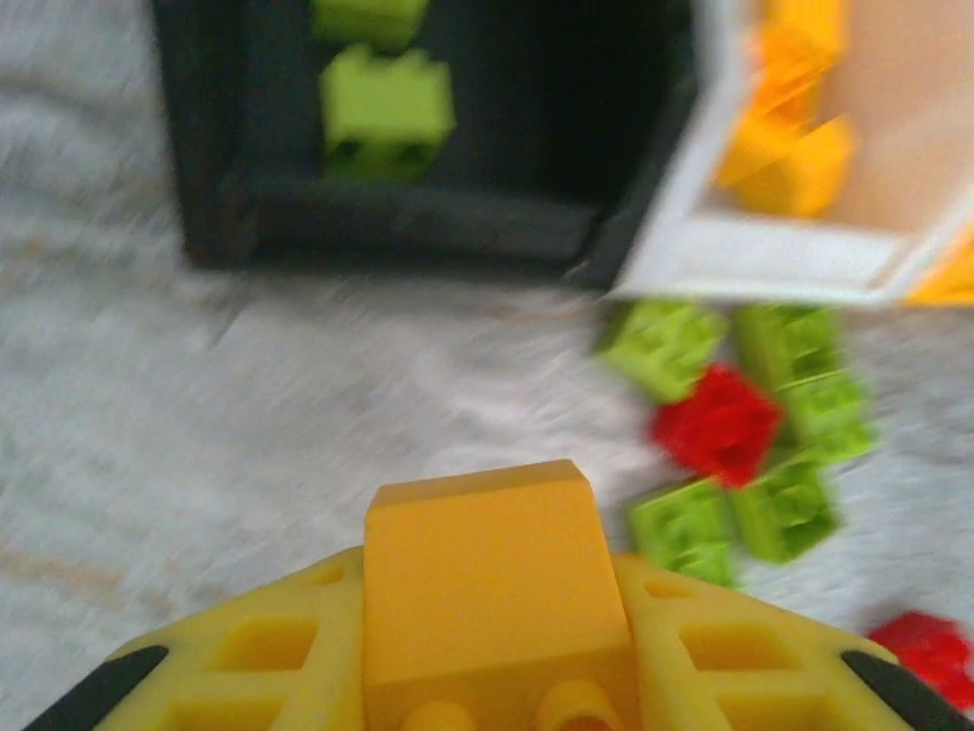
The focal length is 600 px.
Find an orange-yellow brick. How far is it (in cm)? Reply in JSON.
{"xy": [495, 609], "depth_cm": 7.2}
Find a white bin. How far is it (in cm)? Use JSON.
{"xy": [901, 82], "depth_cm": 21.2}
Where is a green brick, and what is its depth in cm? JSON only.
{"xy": [681, 532], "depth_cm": 20.4}
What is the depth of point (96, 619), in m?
0.154
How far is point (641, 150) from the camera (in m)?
0.154
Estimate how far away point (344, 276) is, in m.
0.186
